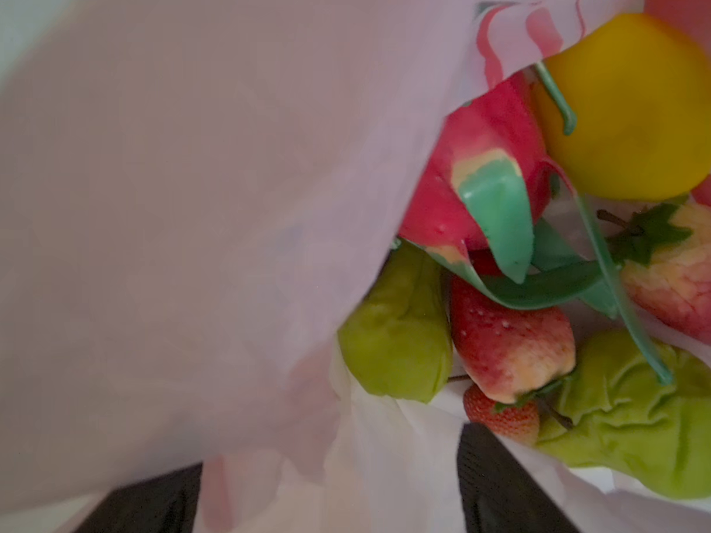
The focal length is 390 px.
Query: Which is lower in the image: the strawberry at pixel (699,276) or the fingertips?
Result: the fingertips
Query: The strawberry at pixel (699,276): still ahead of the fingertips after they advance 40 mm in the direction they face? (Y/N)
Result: Y
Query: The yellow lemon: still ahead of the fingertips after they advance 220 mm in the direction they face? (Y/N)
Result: N
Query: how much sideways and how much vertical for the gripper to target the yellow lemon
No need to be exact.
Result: 130 mm right and 64 mm up
